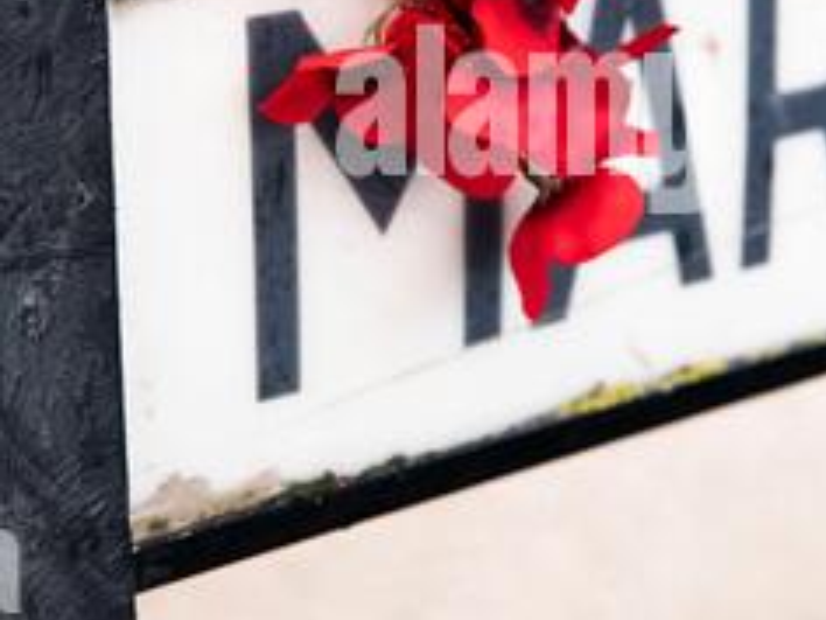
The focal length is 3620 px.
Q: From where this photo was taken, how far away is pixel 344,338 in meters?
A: 0.861
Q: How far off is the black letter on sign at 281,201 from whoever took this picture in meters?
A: 0.836
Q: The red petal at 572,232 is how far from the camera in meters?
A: 0.854
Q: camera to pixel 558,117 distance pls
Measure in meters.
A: 0.829
